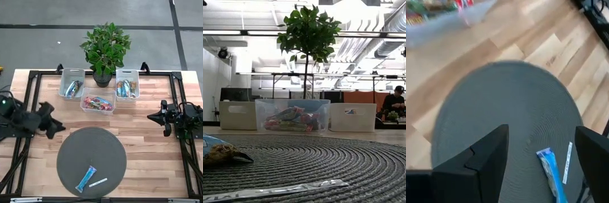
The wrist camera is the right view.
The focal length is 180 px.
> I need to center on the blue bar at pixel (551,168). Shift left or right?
Easy: right.
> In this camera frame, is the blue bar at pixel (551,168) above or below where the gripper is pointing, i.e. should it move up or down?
Camera frame says down.
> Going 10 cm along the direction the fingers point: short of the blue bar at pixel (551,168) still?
yep
